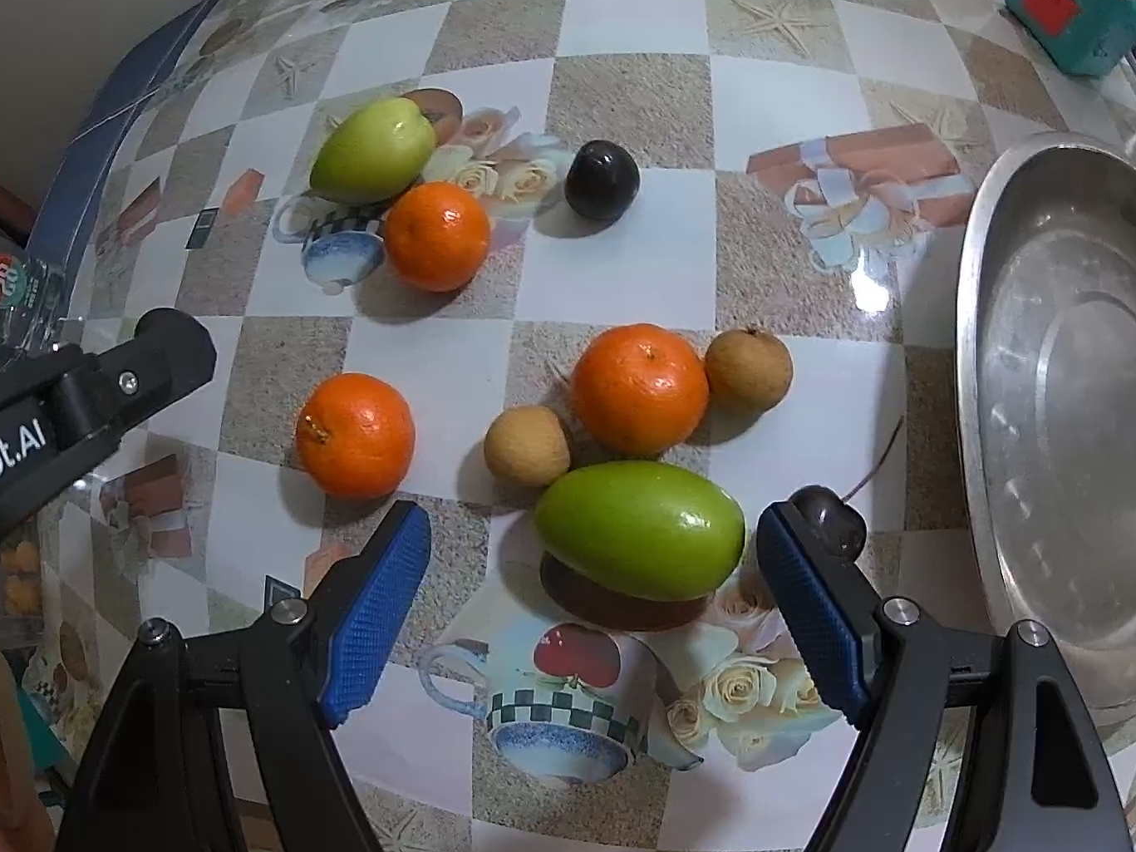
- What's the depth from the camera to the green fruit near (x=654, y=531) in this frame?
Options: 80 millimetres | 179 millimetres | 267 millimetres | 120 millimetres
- 120 millimetres
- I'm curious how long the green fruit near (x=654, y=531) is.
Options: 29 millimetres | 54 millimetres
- 54 millimetres
